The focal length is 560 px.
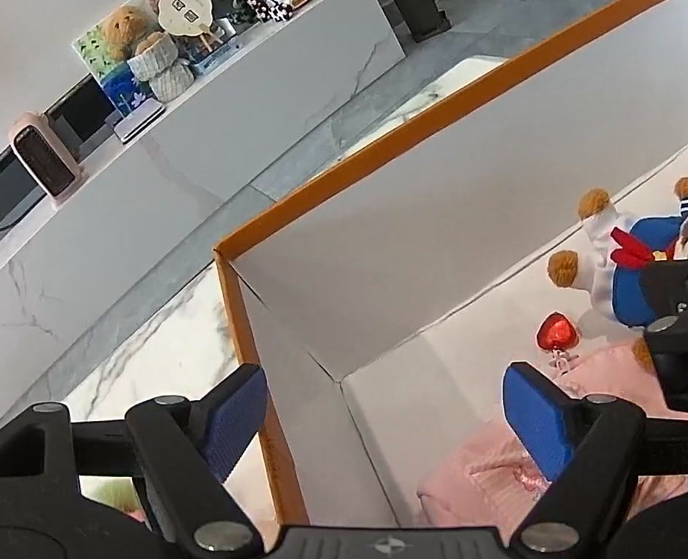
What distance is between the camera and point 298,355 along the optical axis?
10.30 inches

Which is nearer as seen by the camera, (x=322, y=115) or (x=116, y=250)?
(x=116, y=250)

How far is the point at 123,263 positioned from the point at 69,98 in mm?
516

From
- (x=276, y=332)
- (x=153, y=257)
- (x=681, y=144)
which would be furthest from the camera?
(x=153, y=257)

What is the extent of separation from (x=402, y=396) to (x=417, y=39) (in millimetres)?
1605

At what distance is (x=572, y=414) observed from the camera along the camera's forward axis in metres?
0.097

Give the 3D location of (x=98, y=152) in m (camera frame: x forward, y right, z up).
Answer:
(1.414, -0.688, 0.341)

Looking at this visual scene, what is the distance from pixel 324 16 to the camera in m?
1.407

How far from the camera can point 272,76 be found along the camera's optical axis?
141.1 cm

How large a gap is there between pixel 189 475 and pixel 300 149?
147.8 cm

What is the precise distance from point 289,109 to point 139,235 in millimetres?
530

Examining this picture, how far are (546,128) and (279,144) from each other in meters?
1.318

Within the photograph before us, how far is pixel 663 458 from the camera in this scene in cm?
8.1

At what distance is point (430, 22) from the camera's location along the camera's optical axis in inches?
62.99

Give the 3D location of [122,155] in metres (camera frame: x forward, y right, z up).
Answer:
(1.295, -0.558, 0.301)

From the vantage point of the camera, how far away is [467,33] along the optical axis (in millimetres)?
1530

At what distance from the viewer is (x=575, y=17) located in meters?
1.321

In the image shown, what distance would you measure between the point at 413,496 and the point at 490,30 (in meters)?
1.540

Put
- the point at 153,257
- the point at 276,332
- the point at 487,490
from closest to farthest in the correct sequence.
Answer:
the point at 487,490
the point at 276,332
the point at 153,257

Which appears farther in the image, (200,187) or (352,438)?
(200,187)

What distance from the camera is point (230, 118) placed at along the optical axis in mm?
1398

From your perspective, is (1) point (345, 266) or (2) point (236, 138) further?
(2) point (236, 138)

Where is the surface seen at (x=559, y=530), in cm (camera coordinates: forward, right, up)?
(6.1, 2.6, -3.2)
